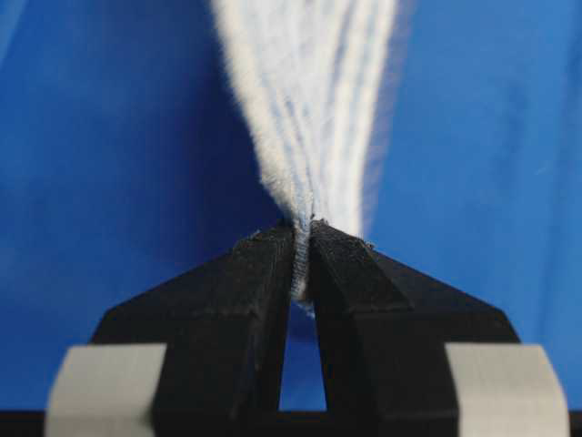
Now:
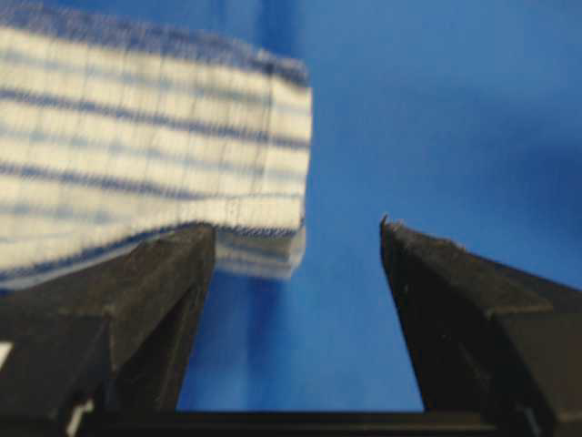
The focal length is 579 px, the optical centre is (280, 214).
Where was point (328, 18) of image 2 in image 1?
out of view
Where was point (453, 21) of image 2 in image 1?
out of view
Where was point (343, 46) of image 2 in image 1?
out of view
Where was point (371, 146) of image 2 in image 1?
out of view
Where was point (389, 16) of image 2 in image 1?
out of view
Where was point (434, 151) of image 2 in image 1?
out of view
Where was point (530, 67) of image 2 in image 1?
out of view
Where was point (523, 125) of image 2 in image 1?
out of view
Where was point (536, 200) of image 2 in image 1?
out of view
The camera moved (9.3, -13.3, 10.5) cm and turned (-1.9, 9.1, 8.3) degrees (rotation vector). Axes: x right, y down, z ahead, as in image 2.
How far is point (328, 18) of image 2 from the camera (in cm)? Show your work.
Same point in image 1: out of view, so can't triangulate
Estimated depth ~ 25.2 cm
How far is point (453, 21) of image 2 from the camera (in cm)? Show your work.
Same point in image 1: out of view, so can't triangulate
Estimated depth ~ 26.6 cm
